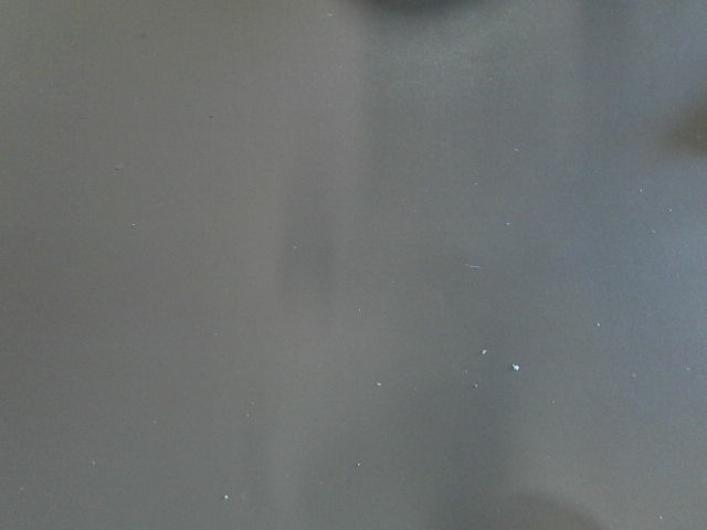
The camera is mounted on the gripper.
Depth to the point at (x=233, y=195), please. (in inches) ~13.1 inches
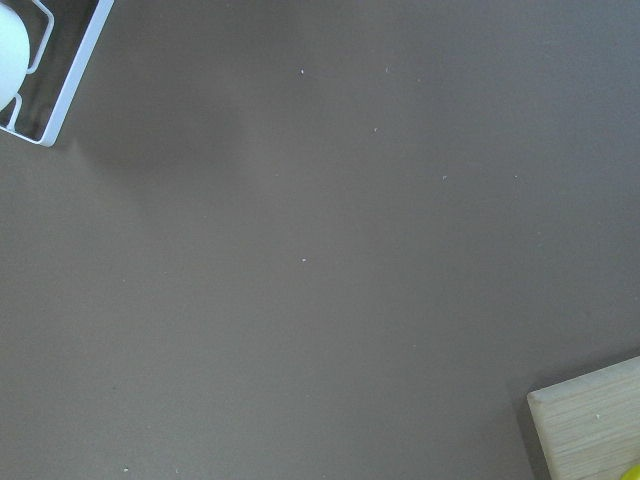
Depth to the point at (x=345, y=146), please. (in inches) ~13.0 inches
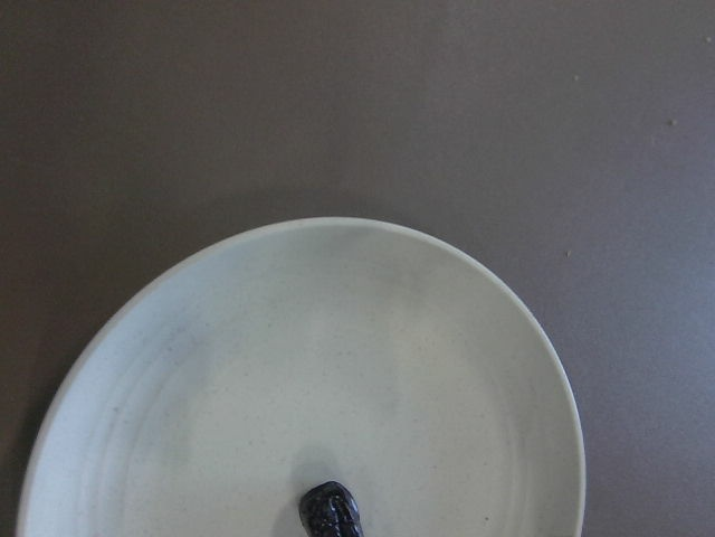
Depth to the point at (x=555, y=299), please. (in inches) ~9.4 inches
